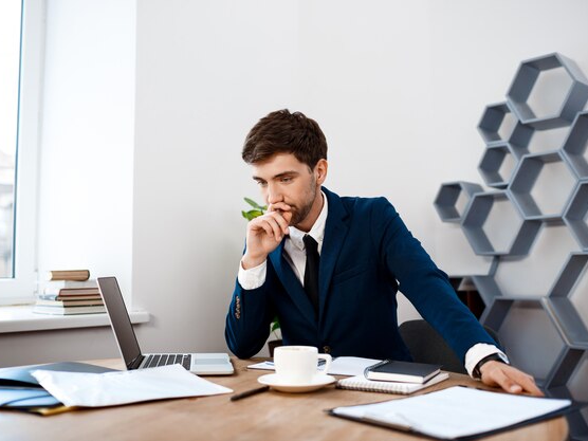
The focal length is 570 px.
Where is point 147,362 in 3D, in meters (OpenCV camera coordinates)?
(-0.37, 0.36, 1.44)

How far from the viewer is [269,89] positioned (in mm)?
2895

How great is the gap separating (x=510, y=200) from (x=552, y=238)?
253mm

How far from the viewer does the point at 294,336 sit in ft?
5.76

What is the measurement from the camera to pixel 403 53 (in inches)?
123

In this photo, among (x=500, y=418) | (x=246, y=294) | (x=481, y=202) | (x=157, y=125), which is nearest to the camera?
(x=500, y=418)

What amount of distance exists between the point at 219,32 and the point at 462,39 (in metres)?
1.26

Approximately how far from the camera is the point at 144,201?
2259 mm

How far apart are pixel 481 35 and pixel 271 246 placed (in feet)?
6.31

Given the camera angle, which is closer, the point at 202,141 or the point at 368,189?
the point at 202,141

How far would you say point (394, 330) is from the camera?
1.79m

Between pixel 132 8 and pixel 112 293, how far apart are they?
1.38 metres

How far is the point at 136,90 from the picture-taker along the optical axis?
7.44ft

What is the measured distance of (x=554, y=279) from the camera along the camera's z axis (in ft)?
8.27

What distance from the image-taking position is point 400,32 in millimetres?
3129

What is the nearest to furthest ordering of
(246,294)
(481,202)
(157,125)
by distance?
(246,294) → (157,125) → (481,202)

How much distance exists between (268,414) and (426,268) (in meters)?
0.79

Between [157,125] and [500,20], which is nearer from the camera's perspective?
[157,125]

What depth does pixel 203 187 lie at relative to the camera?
2.51m

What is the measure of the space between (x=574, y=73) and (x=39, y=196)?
2438 millimetres

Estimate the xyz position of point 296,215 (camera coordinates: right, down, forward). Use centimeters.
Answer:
(1, -2, 173)

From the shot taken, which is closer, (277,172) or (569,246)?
(277,172)

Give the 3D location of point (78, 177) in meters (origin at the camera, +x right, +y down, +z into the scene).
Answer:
(-0.94, -0.19, 2.47)
